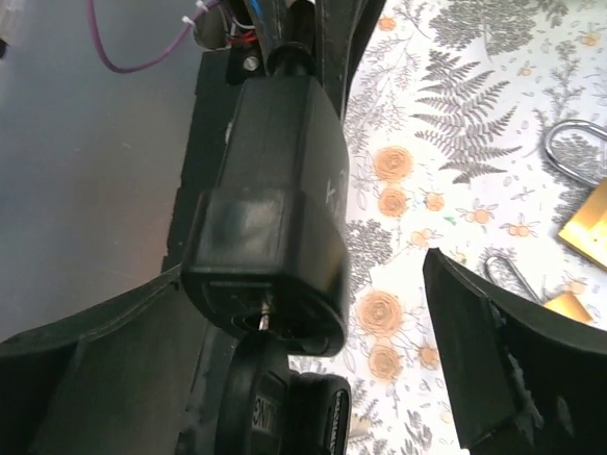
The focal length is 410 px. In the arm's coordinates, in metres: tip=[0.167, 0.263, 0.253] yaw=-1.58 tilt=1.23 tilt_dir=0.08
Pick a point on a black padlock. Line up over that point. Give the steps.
Black padlock: at (276, 216)
Going straight down, the gripper lands at: (319, 262)
Error right in the image: about 0.008 m (as if seen from straight overhead; perspective puts the point's pixel left of the landing spot)
Error up in the image: about -0.006 m (as if seen from straight overhead; perspective puts the point's pixel above the landing spot)
Image right, in the arm's axes = (cos(yaw), sin(yaw)) = (cos(-1.58), sin(-1.58)) = (-0.009, -1.000)
Image up, in the arm's axes = (-sin(yaw), cos(yaw)) = (1.000, -0.009)
Move = error right * image right + error up * image up = 0.008 * (-0.009, -1.000) + (-0.006) * (1.000, -0.009) = (-0.006, -0.008) m
Goal = tip + move = (0.167, 0.263) + (-0.006, -0.008) = (0.161, 0.255) m
Distance to move = sqrt((-0.006)^2 + (-0.008)^2) = 0.010 m
Lined up already (within 0.02 m)? 0.010 < 0.02, so yes
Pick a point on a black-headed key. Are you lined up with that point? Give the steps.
Black-headed key: at (262, 398)
Going straight down, the gripper lands at: (319, 262)
Error right in the image: about -0.001 m
Error up in the image: about -0.042 m
Image right, in the arm's axes = (cos(yaw), sin(yaw)) = (cos(-1.58), sin(-1.58)) = (-0.009, -1.000)
Image up, in the arm's axes = (-sin(yaw), cos(yaw)) = (1.000, -0.009)
Move = error right * image right + error up * image up = -0.001 * (-0.009, -1.000) + (-0.042) * (1.000, -0.009) = (-0.042, 0.001) m
Goal = tip + move = (0.167, 0.263) + (-0.042, 0.001) = (0.125, 0.264) m
Distance to move = sqrt((-0.042)^2 + 0.001^2) = 0.042 m
Lined up (within 0.02 m)? 0.042 >= 0.02, so no
